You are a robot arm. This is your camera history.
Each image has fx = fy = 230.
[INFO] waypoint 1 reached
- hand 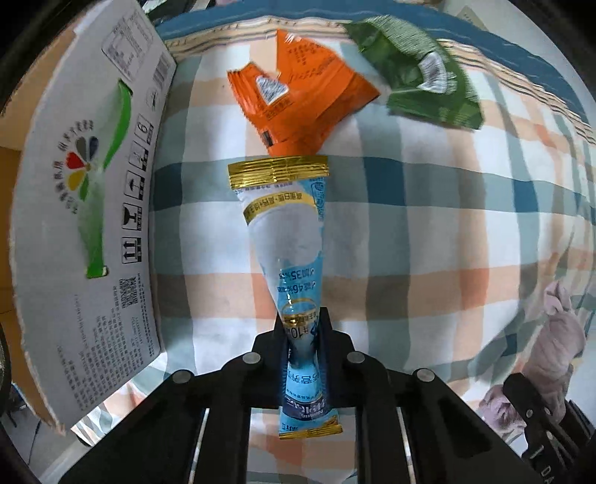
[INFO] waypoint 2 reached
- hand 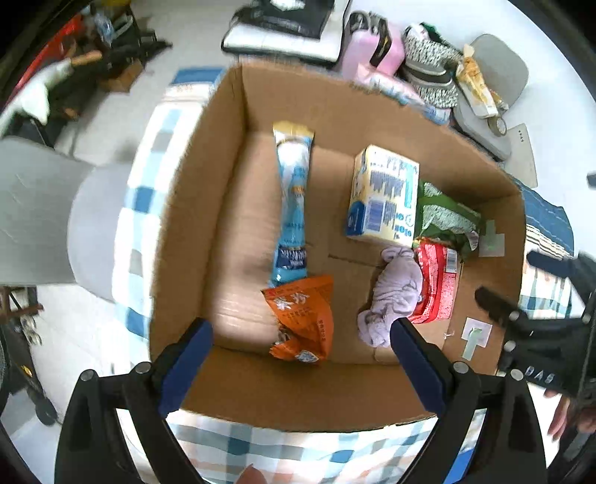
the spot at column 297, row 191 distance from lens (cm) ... 19.6
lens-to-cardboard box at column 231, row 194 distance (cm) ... 21.9
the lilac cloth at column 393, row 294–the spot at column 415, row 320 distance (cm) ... 5.6
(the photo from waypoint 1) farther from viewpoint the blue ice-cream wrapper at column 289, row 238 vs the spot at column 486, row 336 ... spot at column 486, row 336
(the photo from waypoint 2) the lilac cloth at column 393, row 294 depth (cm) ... 20.6
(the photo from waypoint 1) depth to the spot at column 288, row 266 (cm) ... 8.6
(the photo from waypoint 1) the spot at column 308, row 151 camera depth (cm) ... 11.2
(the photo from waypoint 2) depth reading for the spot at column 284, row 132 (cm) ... 19.5
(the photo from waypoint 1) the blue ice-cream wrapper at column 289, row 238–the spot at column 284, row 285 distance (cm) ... 1.8
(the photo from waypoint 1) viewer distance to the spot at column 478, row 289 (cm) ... 12.4
